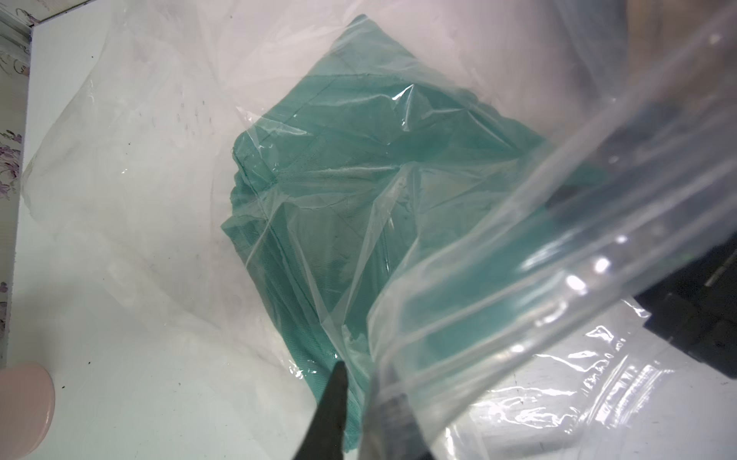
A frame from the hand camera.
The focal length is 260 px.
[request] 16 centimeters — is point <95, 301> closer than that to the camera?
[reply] No.
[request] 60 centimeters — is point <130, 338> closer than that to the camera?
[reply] Yes.
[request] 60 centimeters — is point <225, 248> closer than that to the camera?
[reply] Yes.
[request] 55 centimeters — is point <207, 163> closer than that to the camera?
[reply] Yes.
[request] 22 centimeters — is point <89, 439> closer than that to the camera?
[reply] No.
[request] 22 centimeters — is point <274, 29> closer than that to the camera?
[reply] No.
